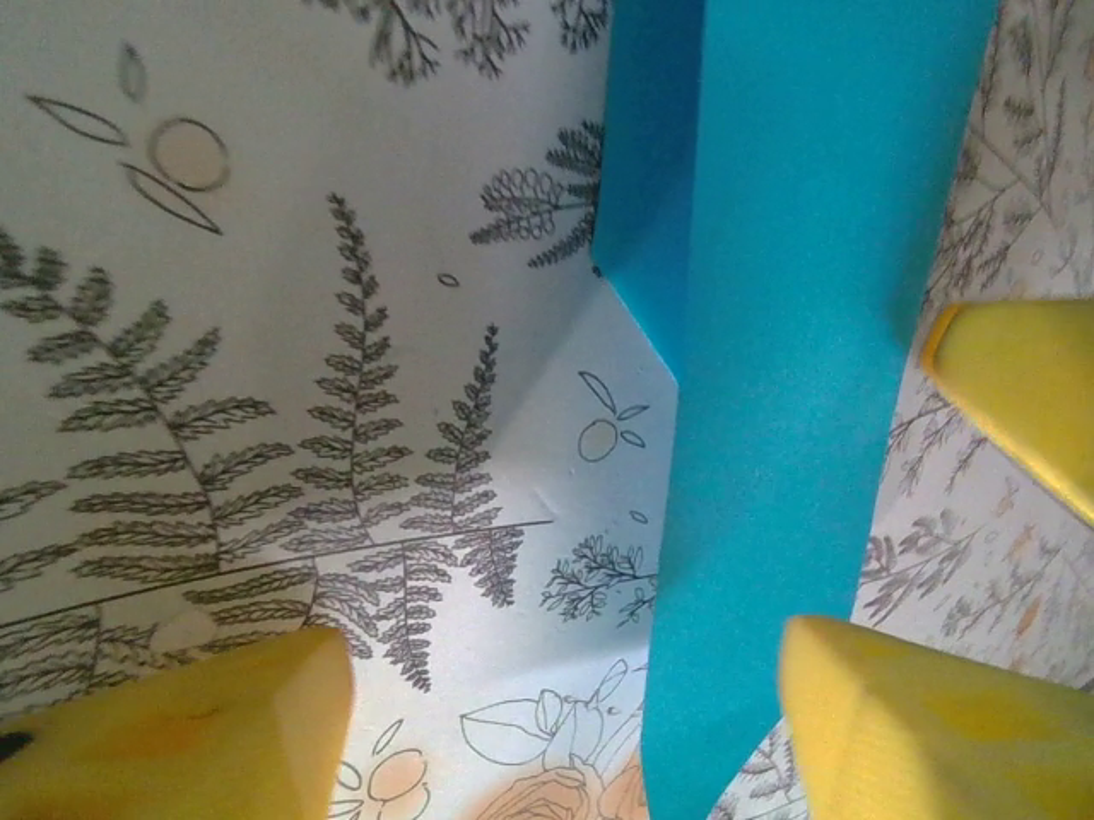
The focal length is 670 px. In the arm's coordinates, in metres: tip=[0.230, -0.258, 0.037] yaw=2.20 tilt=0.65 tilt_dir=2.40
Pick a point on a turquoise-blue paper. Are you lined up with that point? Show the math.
Turquoise-blue paper: at (833, 103)
Where the gripper would land if lowered straight down: (482, 582)
Offset right in the picture ≈ 0.054 m
Offset up in the picture ≈ 0.074 m
Picture right, in the arm's axes = (cos(yaw), sin(yaw)) = (cos(2.20), sin(2.20)) = (-0.589, 0.808)
Picture up, in the arm's axes = (-sin(yaw), cos(yaw)) = (-0.808, -0.589)
Move = offset right × picture right + offset up × picture up = 0.054 × (-0.589, 0.808) + 0.074 × (-0.808, -0.589) = (-0.092, 0.000) m
New position = tip + move = (0.230, -0.258) + (-0.092, 0.000) = (0.138, -0.258) m
Length of the move = √((-0.092)² + 0.000²) = 0.092 m
Lined up (within 0.02 m)? 0.092 ≥ 0.02, so no
